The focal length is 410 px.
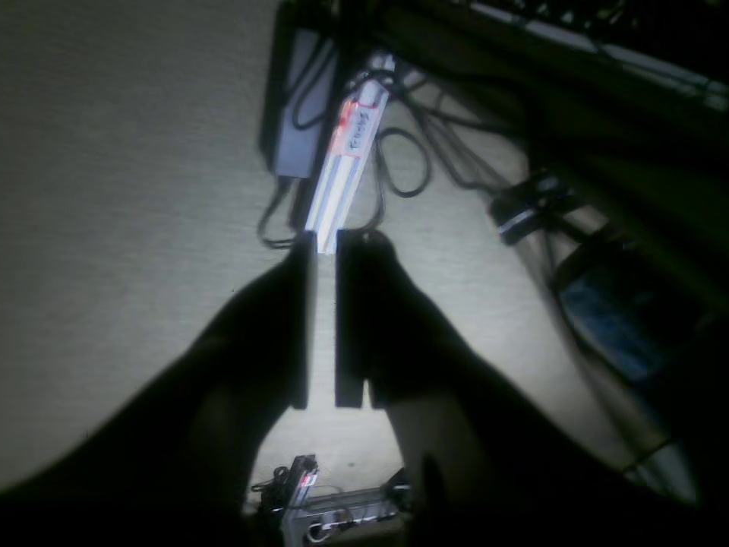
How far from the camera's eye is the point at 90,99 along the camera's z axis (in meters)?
0.505

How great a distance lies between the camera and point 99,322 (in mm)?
712

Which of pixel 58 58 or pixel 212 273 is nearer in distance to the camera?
pixel 58 58

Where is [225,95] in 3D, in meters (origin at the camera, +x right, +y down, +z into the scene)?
(-0.187, -0.239, 0.544)

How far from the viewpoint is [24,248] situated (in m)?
0.595

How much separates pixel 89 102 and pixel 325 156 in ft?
1.039

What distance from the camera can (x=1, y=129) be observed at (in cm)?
49.9

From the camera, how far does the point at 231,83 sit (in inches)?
21.20

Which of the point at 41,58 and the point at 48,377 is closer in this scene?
the point at 41,58

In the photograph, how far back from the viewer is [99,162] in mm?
553

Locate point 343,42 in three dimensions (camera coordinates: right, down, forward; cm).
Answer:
(-2.7, -29.5, 52.8)

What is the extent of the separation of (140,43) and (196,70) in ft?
0.221

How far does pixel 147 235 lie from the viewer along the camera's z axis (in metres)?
0.638

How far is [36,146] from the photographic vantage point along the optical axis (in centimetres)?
52.1

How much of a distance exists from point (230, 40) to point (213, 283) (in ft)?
1.285

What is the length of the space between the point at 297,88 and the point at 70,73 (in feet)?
0.915

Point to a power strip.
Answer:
(346, 151)
